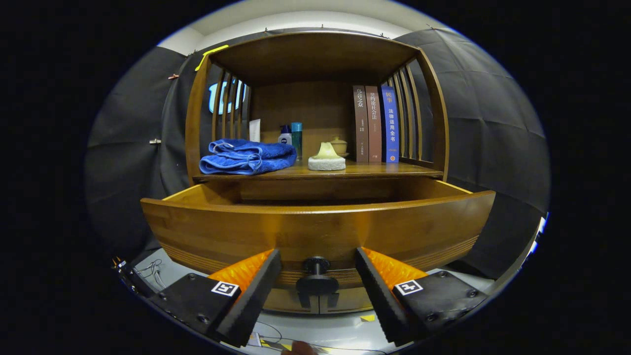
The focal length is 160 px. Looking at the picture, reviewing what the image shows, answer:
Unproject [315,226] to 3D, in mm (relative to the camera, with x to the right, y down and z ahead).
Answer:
(-4, 40, 130)

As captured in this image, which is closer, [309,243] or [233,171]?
[309,243]

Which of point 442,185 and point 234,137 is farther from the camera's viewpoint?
point 234,137

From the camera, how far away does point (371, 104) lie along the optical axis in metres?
0.395

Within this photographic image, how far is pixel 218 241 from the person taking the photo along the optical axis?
13.3 centimetres

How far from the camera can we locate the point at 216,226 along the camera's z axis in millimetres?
130

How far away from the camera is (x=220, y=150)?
1.002 ft

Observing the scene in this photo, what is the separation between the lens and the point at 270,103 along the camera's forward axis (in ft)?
1.766

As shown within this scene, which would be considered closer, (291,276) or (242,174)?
(291,276)

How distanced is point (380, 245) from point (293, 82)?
2.213 ft

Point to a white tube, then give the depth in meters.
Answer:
[254,131], 0.493 meters

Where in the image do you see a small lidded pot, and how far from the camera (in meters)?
(339, 146), 0.497 meters

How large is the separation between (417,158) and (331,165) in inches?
9.64

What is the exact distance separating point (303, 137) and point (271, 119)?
6.05 inches

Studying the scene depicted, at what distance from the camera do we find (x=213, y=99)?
29.23 inches

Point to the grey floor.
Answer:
(340, 330)

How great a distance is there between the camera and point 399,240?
0.136 meters

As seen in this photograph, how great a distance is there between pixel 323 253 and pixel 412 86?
48.2 cm

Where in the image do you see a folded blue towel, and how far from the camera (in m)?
[246, 157], 0.278 m

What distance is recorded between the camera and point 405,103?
1.199ft

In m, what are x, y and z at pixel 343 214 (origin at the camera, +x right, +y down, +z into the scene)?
(0.020, 0.029, 0.129)

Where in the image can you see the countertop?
[384, 170]

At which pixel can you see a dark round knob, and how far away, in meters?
[316,266], 0.126 meters
